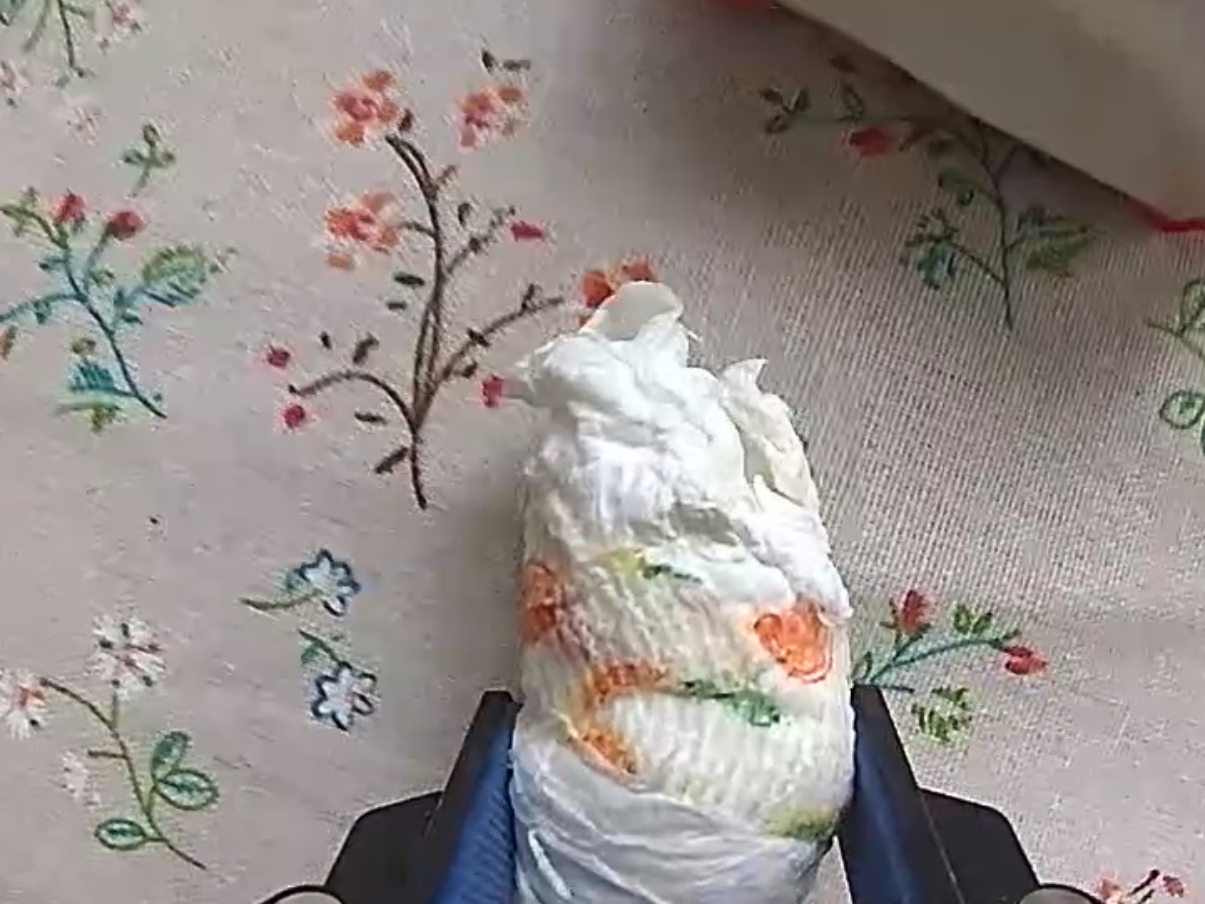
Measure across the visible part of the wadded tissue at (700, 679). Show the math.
True size ≈ 3.2 cm
Edges: (520, 675), (849, 684)
Size in pixels = √((849 - 520)² + (684 - 675)²) = 329 px
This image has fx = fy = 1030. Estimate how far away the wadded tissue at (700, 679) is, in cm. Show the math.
Distance from the camera = focal length × true size / size in pixels = 1030 × 3.2 / 329 = 10.0 cm
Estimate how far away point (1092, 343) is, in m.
0.139
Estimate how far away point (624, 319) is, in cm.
11.1
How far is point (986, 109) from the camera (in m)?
0.126
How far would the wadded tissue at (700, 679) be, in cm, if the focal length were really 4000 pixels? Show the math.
Distance from the camera = focal length × true size / size in pixels = 4000 × 3.2 / 329 = 38.9 cm
